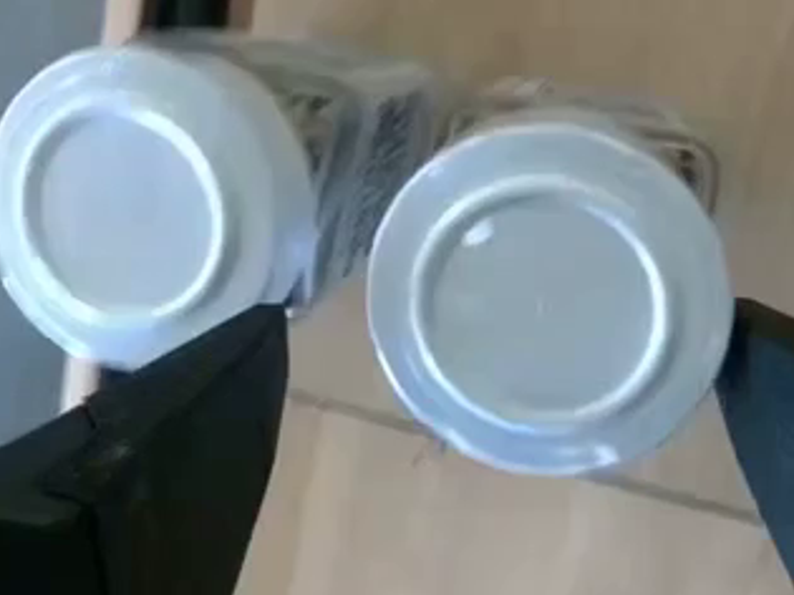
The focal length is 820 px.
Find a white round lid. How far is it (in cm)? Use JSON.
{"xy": [550, 296], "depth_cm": 9.8}
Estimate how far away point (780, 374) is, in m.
0.088
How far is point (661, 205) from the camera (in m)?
0.095
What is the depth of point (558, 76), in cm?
19.8
